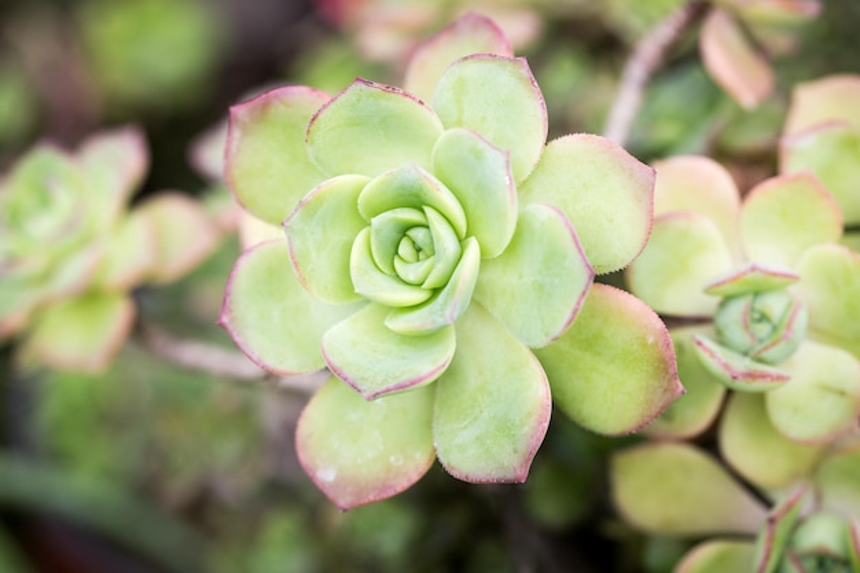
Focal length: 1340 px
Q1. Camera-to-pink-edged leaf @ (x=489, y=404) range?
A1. About 26.3 cm.

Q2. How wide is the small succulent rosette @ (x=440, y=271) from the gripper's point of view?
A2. Probably around 8.2 cm.

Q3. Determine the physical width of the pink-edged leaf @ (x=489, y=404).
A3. Just about 2.3 cm.

